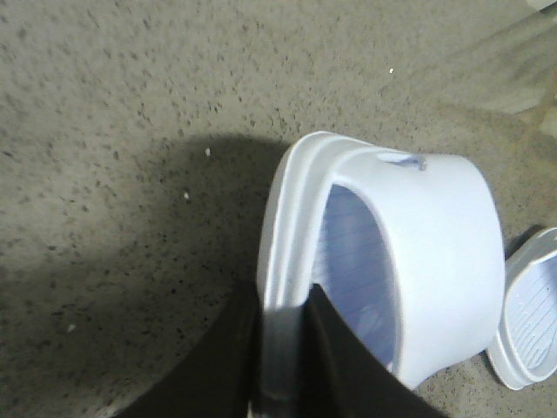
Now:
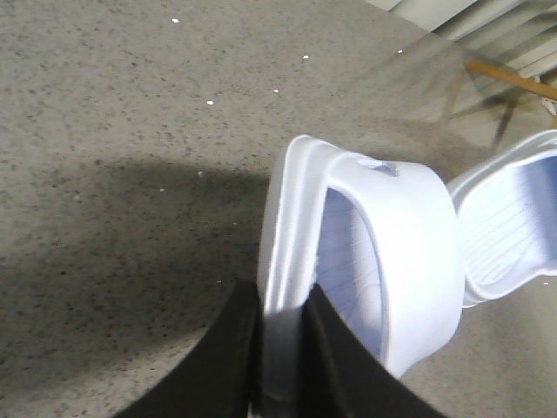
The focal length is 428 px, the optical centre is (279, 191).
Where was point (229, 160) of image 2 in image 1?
hidden
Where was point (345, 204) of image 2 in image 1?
moved
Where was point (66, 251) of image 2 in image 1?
[173, 264]
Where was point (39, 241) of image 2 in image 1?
[144, 251]
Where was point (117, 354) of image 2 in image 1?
hidden
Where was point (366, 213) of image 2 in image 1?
moved
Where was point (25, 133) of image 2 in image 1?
[132, 113]
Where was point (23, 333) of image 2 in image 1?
[122, 370]
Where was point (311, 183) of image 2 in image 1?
moved
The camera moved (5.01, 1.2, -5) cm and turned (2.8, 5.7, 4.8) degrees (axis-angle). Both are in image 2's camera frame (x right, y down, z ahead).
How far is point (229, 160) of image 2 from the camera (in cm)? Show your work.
Match in image 1: hidden, so can't triangulate
Estimated depth ~ 32.3 cm
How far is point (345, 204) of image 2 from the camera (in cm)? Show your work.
Match in image 1: it moved, so can't triangulate
Estimated depth ~ 16.1 cm
